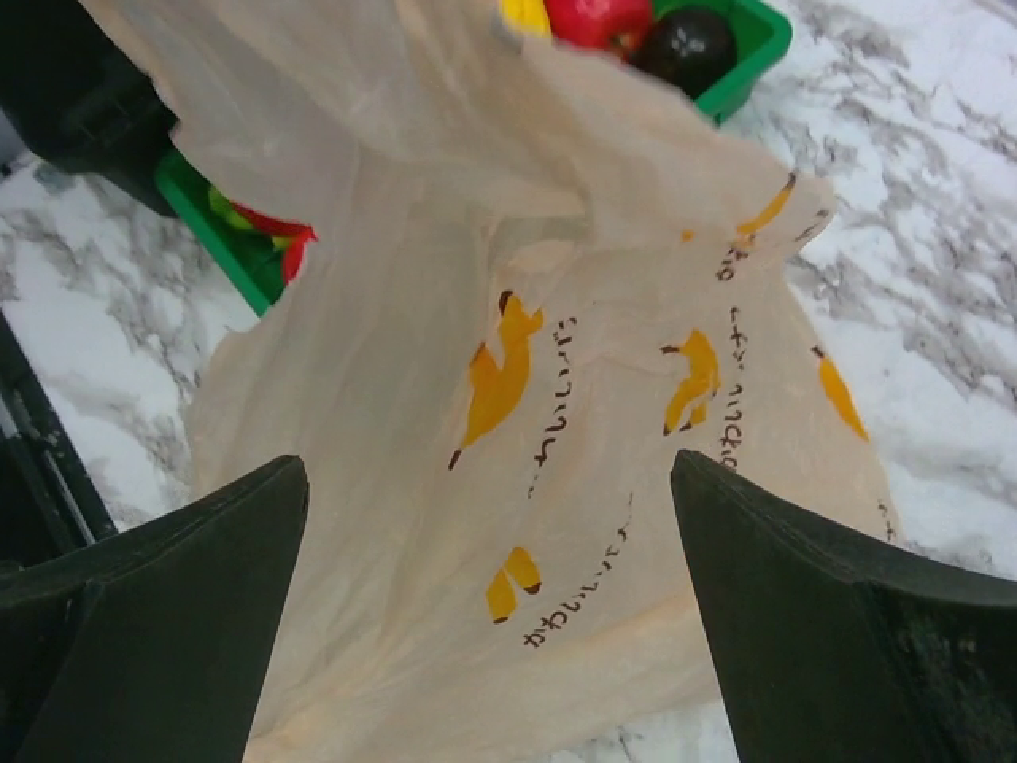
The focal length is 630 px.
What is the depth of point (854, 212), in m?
0.41
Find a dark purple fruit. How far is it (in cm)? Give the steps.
Pixel: (690, 48)
Opposite edges: (654, 27), (730, 69)
Apparent span = sqrt((730 - 654)**2 + (69 - 27)**2) = 87 px
Physical span ~ 5.7 cm
Distance from the camera = focal length * physical span / apparent span = 630 * 5.7 / 87 = 41.3 cm
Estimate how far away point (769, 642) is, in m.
0.09
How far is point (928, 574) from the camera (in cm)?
7.5
